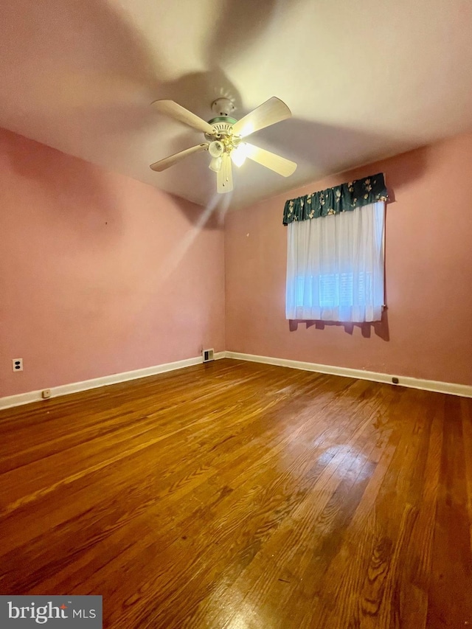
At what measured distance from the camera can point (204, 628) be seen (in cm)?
66

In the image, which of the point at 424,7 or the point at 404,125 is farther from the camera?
the point at 404,125

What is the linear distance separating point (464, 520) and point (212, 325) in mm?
3309

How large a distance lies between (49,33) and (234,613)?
8.51 ft

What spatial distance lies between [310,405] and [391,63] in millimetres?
2374

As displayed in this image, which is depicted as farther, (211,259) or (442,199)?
(211,259)

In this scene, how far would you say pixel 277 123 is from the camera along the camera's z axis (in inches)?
83.4

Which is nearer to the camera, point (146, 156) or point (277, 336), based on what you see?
point (146, 156)

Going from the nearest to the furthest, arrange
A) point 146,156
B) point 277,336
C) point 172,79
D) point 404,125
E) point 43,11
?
point 43,11 < point 172,79 < point 404,125 < point 146,156 < point 277,336

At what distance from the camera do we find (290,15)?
1.32m

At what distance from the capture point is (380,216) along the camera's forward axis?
2709 mm

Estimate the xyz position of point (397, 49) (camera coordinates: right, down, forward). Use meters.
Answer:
(0.93, -1.53, 1.51)

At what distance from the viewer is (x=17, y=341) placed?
226 centimetres

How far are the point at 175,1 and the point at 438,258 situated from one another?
8.73 feet

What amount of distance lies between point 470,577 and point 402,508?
28 cm

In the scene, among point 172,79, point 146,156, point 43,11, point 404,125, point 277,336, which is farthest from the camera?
point 277,336

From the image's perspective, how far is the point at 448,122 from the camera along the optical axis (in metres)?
2.13

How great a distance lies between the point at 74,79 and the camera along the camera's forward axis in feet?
5.48

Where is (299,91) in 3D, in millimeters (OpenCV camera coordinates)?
(430, -1523, 1794)

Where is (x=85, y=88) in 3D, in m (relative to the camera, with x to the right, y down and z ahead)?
(-0.99, -1.50, 1.74)

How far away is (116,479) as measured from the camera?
1.26 meters

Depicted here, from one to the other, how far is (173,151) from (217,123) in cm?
79

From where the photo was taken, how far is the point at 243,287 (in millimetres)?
3955
